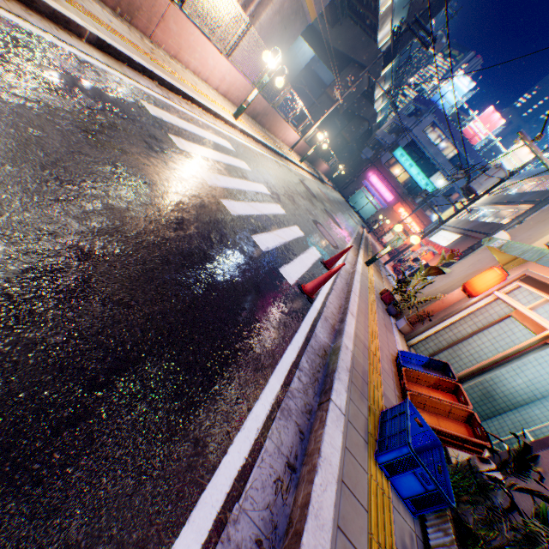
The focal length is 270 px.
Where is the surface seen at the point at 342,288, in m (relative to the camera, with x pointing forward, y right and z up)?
(6.91, 1.72, -0.36)

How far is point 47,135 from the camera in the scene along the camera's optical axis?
97.1 inches

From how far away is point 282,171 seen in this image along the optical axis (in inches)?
470

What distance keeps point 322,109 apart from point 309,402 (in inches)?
1029

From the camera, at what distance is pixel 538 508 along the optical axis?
2473mm

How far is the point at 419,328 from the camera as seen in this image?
24.8 ft

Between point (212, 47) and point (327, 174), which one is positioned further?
point (327, 174)

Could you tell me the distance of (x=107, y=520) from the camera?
1.23 metres

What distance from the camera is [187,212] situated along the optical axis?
3.49 meters

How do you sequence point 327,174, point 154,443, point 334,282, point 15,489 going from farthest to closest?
point 327,174 → point 334,282 → point 154,443 → point 15,489

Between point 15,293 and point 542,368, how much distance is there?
10.00 metres

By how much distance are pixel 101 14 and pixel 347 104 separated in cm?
2406

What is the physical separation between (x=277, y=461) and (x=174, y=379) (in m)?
1.02

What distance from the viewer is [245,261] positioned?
3861mm

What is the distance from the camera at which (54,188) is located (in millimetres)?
2160

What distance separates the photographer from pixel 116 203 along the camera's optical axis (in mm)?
2588

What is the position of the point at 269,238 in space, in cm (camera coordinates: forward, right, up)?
(523, -9, 69)

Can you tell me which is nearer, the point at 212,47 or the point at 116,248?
the point at 116,248

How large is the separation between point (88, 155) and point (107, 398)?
2402 mm

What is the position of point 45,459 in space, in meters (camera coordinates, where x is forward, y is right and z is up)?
(1.20, -1.00, -0.81)

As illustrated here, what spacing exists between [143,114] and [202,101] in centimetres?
366

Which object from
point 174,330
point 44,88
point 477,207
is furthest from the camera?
point 477,207

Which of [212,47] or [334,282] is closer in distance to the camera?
[334,282]
